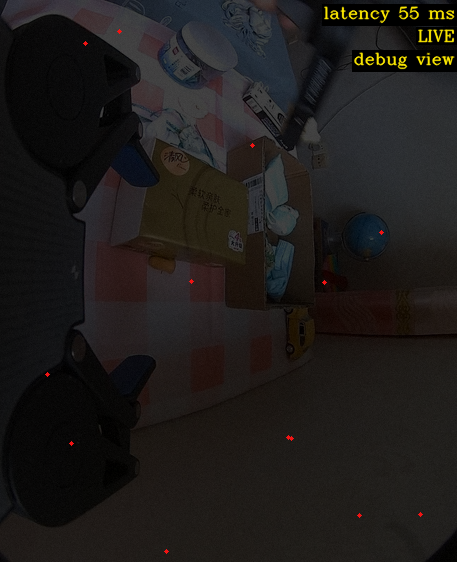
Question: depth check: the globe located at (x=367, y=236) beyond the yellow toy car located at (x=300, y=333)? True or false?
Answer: true

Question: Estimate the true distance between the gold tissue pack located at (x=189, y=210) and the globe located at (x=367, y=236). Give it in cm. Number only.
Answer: 96.9

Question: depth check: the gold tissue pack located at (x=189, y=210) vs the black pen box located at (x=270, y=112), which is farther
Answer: black pen box

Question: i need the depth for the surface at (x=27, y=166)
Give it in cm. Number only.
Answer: 3.8

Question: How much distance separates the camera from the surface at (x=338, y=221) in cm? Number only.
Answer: 122.5

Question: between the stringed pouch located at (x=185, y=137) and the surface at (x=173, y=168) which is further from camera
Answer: stringed pouch located at (x=185, y=137)

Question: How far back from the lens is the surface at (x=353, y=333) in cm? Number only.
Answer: 78.8

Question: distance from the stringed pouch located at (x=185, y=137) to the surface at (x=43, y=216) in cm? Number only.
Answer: 28.1

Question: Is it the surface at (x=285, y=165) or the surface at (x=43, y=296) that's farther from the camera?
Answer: surface at (x=285, y=165)

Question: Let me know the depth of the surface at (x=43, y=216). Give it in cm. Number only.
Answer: 4.5

